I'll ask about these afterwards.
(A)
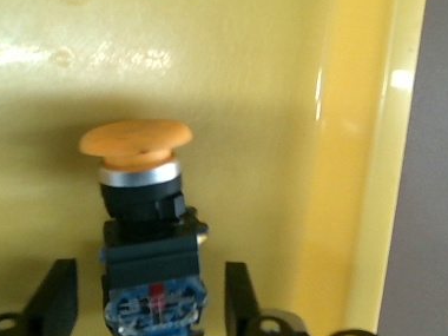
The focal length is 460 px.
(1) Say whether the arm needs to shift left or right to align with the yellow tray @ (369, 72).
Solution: right
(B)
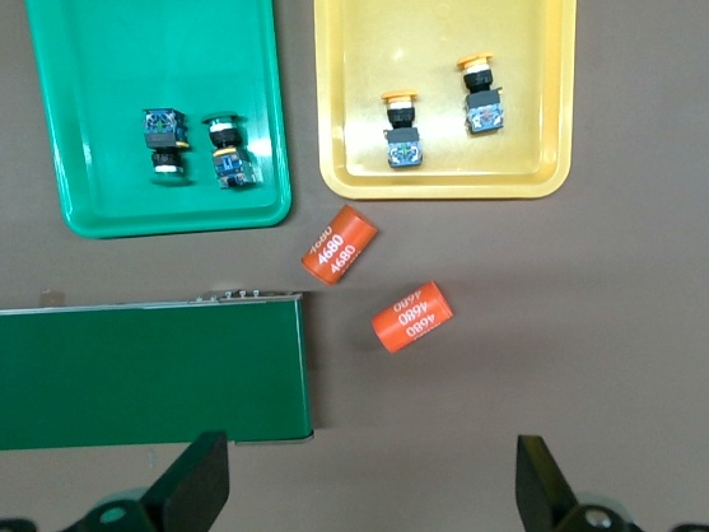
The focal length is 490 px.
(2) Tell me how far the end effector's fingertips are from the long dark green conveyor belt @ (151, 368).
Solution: 43.1cm
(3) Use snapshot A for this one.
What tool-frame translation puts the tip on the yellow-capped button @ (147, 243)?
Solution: 0.1cm to the left / 1.9cm up / 0.6cm back
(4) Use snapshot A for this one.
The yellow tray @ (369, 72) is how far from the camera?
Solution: 18.5cm
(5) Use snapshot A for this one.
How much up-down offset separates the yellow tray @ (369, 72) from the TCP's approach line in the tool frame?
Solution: 7.6cm up
